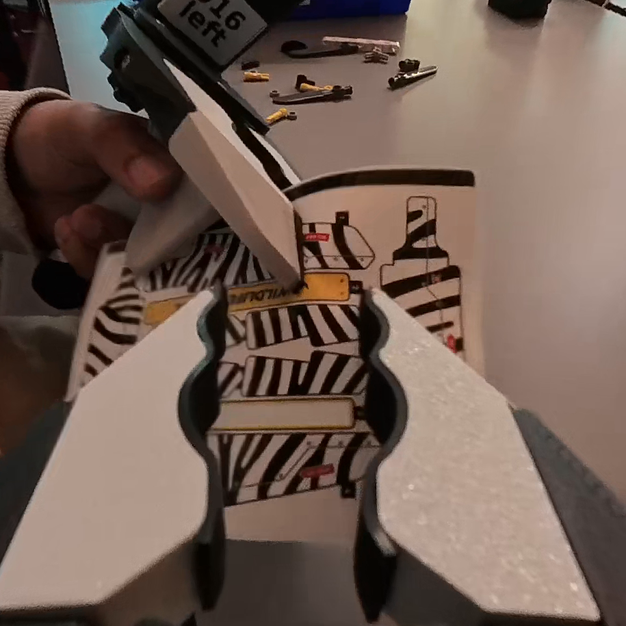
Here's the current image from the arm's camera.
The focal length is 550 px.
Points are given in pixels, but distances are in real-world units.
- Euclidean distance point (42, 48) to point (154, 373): 26.7 inches
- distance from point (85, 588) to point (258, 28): 9.9 inches
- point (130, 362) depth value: 4.0 inches
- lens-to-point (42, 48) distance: 24.9 inches
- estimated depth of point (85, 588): 2.5 inches
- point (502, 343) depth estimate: 10.3 inches
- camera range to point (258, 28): 10.1 inches
